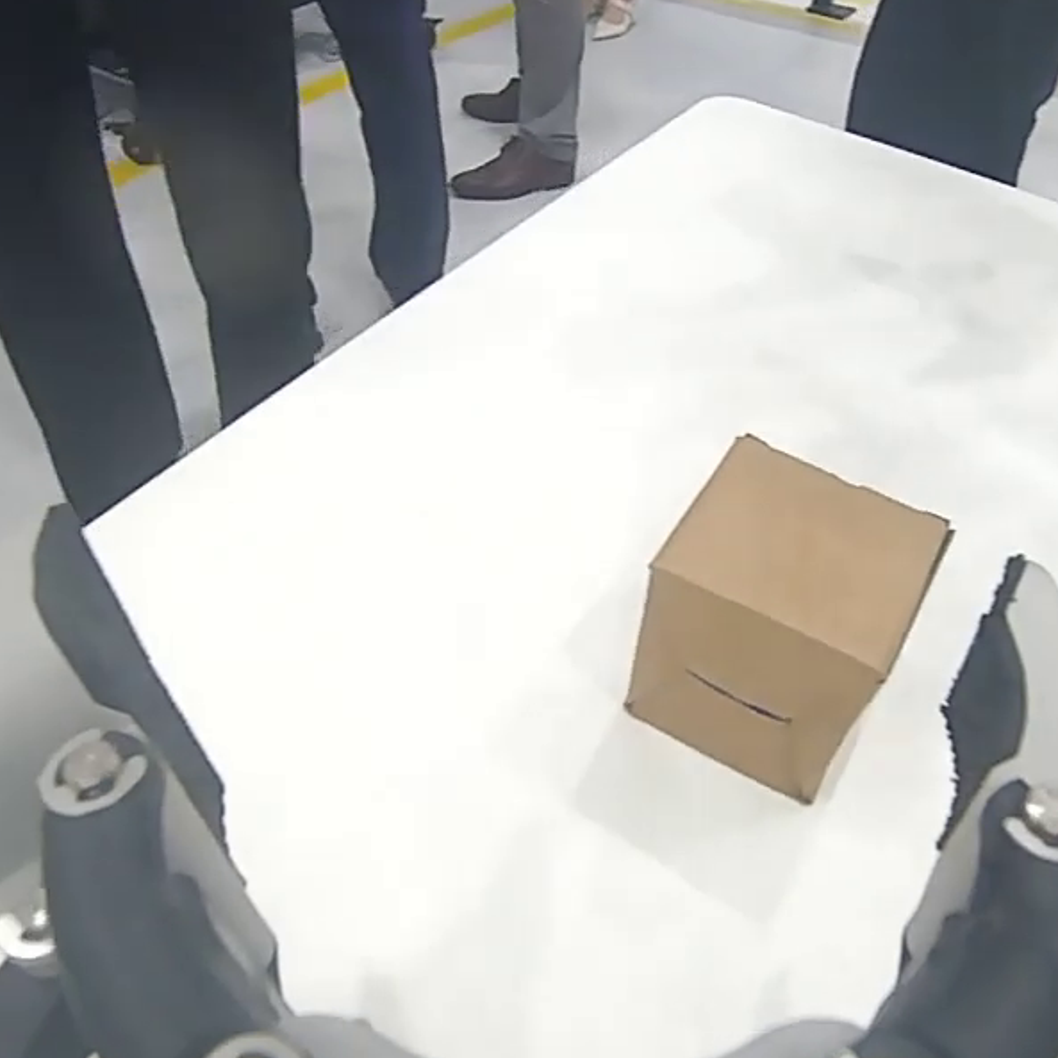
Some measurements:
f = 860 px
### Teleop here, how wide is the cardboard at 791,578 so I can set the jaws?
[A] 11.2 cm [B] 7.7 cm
B

